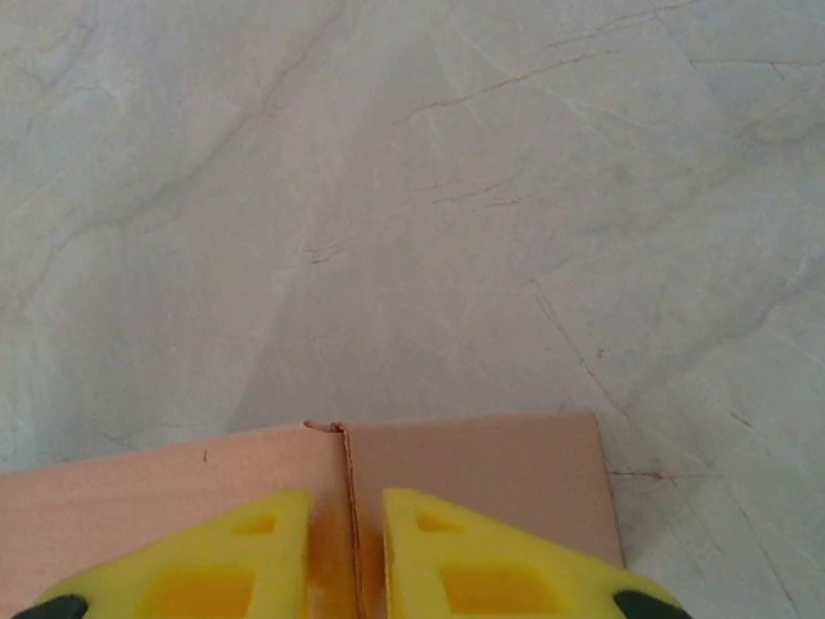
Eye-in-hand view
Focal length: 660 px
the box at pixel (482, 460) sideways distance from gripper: right: 25 millimetres
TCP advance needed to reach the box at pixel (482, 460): 26 millimetres
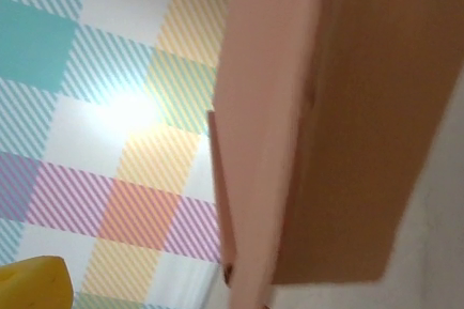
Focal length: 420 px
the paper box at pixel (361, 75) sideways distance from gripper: right: 19 millimetres
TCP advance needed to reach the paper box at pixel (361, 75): 16 millimetres
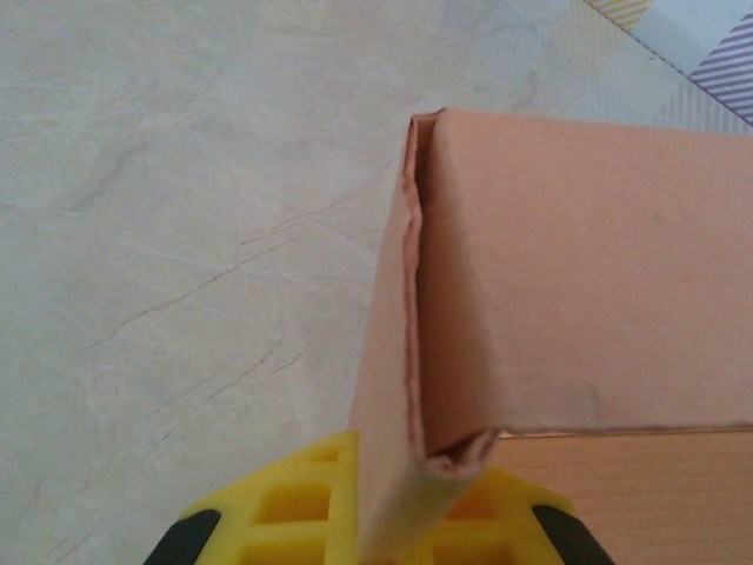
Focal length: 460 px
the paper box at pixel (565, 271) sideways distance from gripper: right: 17 millimetres
